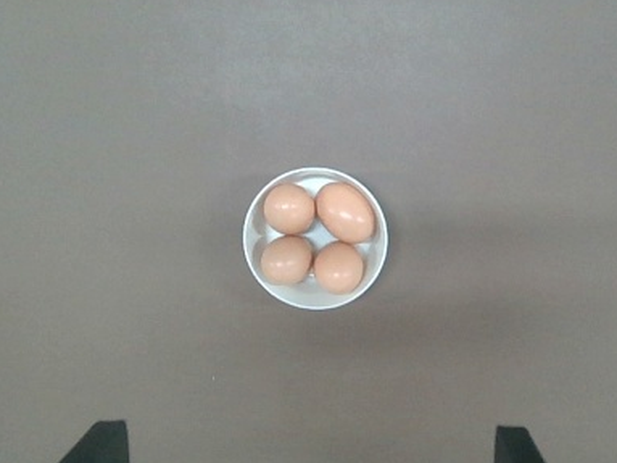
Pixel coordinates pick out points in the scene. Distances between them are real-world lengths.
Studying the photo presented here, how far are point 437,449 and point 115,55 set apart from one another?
1.521ft

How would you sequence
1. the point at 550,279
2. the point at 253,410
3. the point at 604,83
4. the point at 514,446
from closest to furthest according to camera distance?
the point at 514,446 < the point at 604,83 < the point at 550,279 < the point at 253,410

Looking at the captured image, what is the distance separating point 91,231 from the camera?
581 millimetres

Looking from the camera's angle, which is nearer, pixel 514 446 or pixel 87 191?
pixel 514 446

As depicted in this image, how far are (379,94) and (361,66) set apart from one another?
2.8cm

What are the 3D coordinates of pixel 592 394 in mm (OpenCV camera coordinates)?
(265, 152, 566)

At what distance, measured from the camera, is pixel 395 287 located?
0.565 m

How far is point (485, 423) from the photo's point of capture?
0.581 m

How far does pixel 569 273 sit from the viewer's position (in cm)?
54.7

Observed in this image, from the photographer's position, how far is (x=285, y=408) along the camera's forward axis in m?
0.596

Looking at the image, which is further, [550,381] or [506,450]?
[550,381]

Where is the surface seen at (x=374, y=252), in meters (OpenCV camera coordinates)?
(0.057, 0.018, 0.529)

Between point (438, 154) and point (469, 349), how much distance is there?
18.2 cm

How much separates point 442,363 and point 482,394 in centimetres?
4.9

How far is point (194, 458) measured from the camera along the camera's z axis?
614mm

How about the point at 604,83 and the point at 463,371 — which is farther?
the point at 463,371

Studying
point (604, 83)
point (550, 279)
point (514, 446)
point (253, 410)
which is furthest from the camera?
point (253, 410)

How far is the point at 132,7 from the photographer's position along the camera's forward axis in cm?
54.1

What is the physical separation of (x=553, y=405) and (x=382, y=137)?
0.974 feet

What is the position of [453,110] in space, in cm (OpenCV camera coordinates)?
(12.6, -10.5, 53.0)

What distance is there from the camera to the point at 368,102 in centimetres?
53.6

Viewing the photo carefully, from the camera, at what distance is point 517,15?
51.0cm

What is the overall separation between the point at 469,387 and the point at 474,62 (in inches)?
11.67
